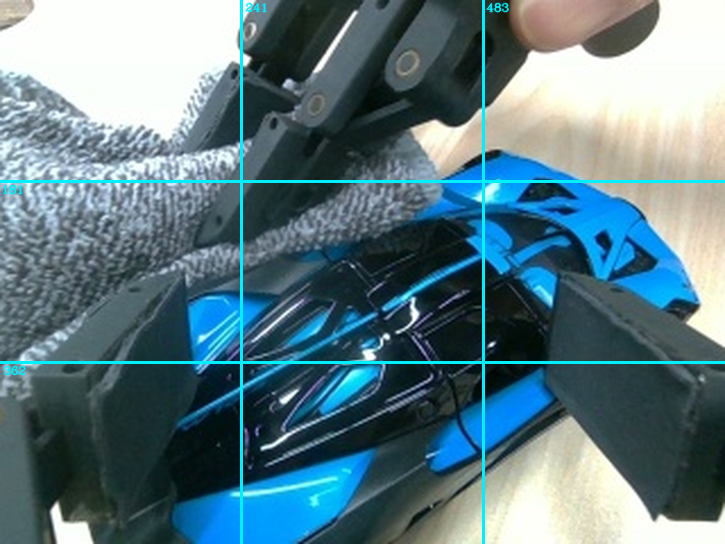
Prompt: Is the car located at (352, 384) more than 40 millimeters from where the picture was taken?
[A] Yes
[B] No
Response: [A] Yes

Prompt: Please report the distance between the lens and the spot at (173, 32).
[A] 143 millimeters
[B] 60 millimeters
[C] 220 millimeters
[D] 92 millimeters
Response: [C] 220 millimeters

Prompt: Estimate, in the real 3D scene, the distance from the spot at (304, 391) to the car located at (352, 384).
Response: 9 millimeters

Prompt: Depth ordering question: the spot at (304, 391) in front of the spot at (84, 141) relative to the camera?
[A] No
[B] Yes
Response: [B] Yes

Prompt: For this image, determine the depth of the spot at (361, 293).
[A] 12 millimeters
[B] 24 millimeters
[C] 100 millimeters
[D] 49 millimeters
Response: [C] 100 millimeters

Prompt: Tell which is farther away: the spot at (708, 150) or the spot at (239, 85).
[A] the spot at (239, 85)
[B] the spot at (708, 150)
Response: [B] the spot at (708, 150)

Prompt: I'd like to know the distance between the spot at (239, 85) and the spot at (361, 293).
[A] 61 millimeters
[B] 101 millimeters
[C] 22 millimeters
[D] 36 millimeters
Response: [A] 61 millimeters

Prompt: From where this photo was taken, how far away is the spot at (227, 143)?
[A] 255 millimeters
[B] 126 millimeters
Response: [B] 126 millimeters

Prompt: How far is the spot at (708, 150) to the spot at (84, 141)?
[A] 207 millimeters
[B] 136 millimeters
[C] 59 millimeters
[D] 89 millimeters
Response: [A] 207 millimeters

